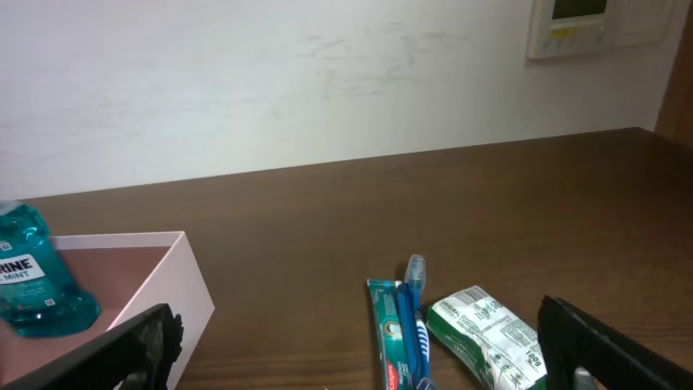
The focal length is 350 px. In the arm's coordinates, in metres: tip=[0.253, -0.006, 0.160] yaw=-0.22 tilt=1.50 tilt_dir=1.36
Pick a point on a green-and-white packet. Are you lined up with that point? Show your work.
Green-and-white packet: at (478, 328)
Spot straight below the gripper: below the image
Gap right in the image ~ 0.084 m
Gap up in the image ~ 0.111 m
Image right, in the arm's axes = (cos(yaw), sin(yaw)) = (cos(-0.22), sin(-0.22)) = (0.976, -0.218)
Image up, in the arm's axes = (-sin(yaw), cos(yaw)) = (0.218, 0.976)
Move = gap right * image right + gap up * image up = 0.084 * (0.976, -0.218) + 0.111 * (0.218, 0.976) = (0.106, 0.090) m
Target = tip + move = (0.253, -0.006) + (0.106, 0.090) = (0.359, 0.084) m
Length of the move = sqrt(0.106**2 + 0.090**2) = 0.139 m
Lined up (within 0.02 m)? 0.139 >= 0.02, so no
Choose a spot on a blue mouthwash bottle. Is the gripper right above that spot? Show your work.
Blue mouthwash bottle: at (49, 309)
Spot straight below the gripper: below the image
Gap right in the image ~ -0.279 m
Gap up in the image ~ 0.154 m
Image right, in the arm's axes = (cos(yaw), sin(yaw)) = (cos(-0.22), sin(-0.22)) = (0.976, -0.218)
Image up, in the arm's axes = (-sin(yaw), cos(yaw)) = (0.218, 0.976)
Move = gap right * image right + gap up * image up = -0.279 * (0.976, -0.218) + 0.154 * (0.218, 0.976) = (-0.239, 0.211) m
Target = tip + move = (0.253, -0.006) + (-0.239, 0.211) = (0.014, 0.205) m
Length of the move = sqrt((-0.239)**2 + 0.211**2) = 0.319 m
Lined up (within 0.02 m)? 0.319 >= 0.02, so no
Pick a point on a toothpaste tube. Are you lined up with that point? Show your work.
Toothpaste tube: at (383, 287)
Spot straight below the gripper: below the image
Gap right in the image ~ 0.020 m
Gap up in the image ~ 0.180 m
Image right, in the arm's axes = (cos(yaw), sin(yaw)) = (cos(-0.22), sin(-0.22)) = (0.976, -0.218)
Image up, in the arm's axes = (-sin(yaw), cos(yaw)) = (0.218, 0.976)
Move = gap right * image right + gap up * image up = 0.020 * (0.976, -0.218) + 0.180 * (0.218, 0.976) = (0.059, 0.171) m
Target = tip + move = (0.253, -0.006) + (0.059, 0.171) = (0.312, 0.165) m
Length of the move = sqrt(0.059**2 + 0.171**2) = 0.181 m
Lined up (within 0.02 m)? 0.181 >= 0.02, so no
